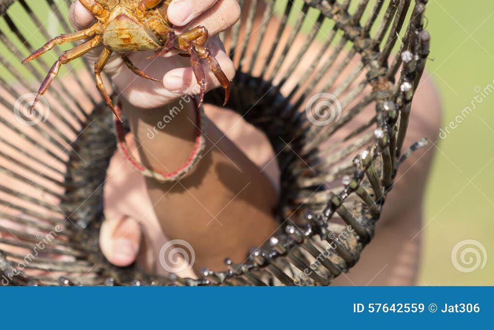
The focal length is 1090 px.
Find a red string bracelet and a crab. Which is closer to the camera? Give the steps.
Red string bracelet: at (163, 174), depth ≈ 57.9 cm
Crab: at (127, 23), depth ≈ 51.5 cm
Comparison: 51.5 < 57.9
Closer: crab
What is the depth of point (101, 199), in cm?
68.2
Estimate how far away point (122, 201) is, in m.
0.698
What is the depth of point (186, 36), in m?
0.512
